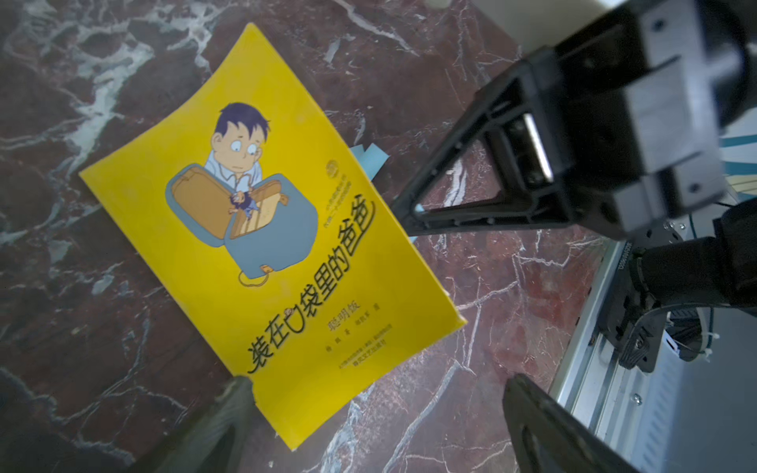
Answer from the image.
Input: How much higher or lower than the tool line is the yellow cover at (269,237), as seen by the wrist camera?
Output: 1.1 centimeters up
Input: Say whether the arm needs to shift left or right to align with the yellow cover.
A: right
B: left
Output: B
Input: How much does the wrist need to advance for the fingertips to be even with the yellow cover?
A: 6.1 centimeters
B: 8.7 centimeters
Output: B
